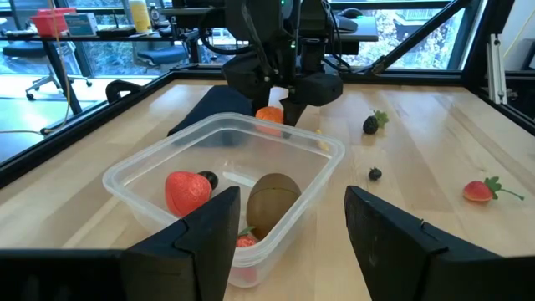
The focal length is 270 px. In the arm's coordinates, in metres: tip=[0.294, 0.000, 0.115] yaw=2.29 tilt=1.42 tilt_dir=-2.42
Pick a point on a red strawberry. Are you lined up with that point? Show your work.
Red strawberry: at (187, 191)
Spot straight below the gripper: below the picture
Error right in the picture ≈ -0.089 m
Error up in the picture ≈ 0.117 m
Picture right, in the arm's axes = (cos(yaw), sin(yaw)) = (cos(2.29), sin(2.29)) = (-0.659, 0.752)
Picture up, in the arm's axes = (-sin(yaw), cos(yaw)) = (-0.752, -0.659)
Move = error right · picture right + error up · picture up = -0.089 · (-0.659, 0.752) + 0.117 · (-0.752, -0.659) = (-0.029, -0.144) m
New position = tip + move = (0.294, 0.000) + (-0.029, -0.144) = (0.265, -0.144) m
Distance to move = √((-0.029)² + (-0.144)²) = 0.147 m
Lined up (within 0.02 m)? 0.147 ≥ 0.02, so no
